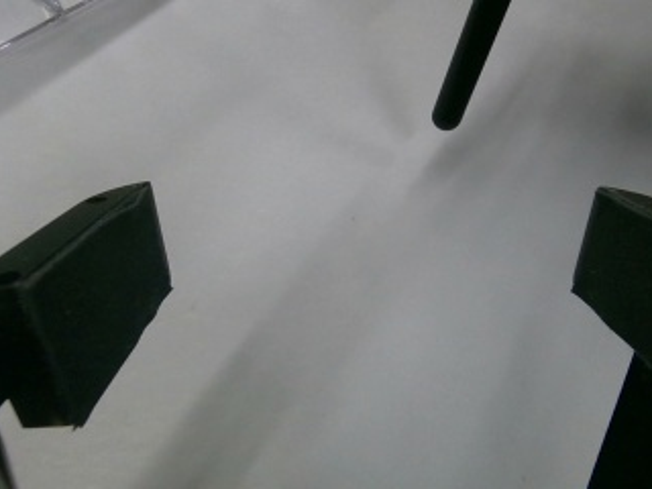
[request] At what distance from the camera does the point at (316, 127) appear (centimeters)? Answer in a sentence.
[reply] From the lens, the point at (316, 127) is about 19.9 cm away.
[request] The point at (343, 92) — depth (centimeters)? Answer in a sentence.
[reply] In this image, the depth of the point at (343, 92) is roughly 21.1 cm.
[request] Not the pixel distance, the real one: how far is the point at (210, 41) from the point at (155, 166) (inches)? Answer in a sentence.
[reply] Measured point to point, the point at (210, 41) and the point at (155, 166) are 2.9 in apart.
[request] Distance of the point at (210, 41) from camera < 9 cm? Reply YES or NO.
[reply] NO.
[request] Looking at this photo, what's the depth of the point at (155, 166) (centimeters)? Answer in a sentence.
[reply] In this image, the depth of the point at (155, 166) is roughly 18.0 cm.
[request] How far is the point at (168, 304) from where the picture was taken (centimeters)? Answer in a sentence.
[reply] Seen from the camera, the point at (168, 304) lies at a depth of 15.8 cm.
